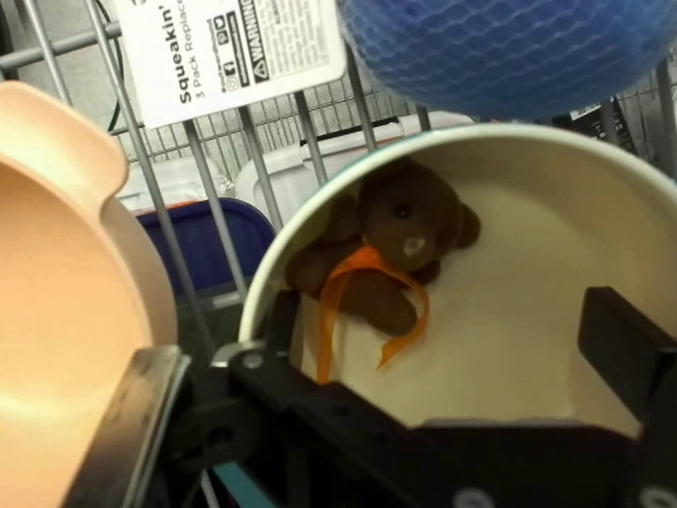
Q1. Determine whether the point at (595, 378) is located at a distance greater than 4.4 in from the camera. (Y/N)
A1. Y

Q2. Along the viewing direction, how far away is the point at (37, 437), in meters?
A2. It's about 0.190 m away.

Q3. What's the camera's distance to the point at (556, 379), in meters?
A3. The camera is 0.179 m from the point at (556, 379).

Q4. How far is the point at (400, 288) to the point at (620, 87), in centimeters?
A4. My estimate is 8.8 cm.

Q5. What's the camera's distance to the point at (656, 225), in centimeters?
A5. It's about 13.4 cm away.

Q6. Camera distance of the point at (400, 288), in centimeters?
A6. Roughly 17.7 cm.

